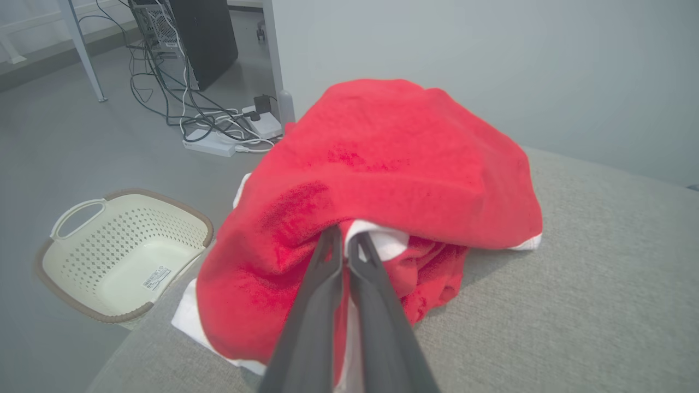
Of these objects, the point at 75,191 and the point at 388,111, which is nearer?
the point at 388,111

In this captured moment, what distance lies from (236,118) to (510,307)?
43.32 inches

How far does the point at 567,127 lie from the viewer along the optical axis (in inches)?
20.58

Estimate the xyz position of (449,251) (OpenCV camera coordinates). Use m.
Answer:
(0.056, 0.023, 0.153)

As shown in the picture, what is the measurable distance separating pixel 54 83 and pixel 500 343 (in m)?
2.254

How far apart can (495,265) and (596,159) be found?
548 millimetres

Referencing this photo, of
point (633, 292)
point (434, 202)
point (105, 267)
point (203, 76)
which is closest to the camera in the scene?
point (434, 202)

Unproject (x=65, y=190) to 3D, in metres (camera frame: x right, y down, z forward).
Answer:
(-0.930, -0.065, 0.834)

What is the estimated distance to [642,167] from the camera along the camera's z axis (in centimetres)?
51.5

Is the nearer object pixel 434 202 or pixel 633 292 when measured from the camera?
pixel 434 202

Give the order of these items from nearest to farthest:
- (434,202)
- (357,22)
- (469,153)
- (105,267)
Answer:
(434,202) → (469,153) → (357,22) → (105,267)

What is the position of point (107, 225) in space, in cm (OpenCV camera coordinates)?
(-54.6, 3.4, 58.5)

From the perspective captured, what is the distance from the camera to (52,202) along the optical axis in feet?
2.617

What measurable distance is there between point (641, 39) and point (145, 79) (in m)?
1.908

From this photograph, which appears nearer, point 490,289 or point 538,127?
point 490,289

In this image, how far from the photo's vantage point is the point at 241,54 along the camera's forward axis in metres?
1.712

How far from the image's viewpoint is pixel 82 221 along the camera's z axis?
0.558 meters

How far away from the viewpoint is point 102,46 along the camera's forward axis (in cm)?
157.5

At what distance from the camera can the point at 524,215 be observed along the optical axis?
180mm

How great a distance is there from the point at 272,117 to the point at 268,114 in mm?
32

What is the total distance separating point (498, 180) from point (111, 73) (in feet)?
6.819

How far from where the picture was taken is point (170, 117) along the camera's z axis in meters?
1.100

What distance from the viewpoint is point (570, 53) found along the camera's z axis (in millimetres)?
447
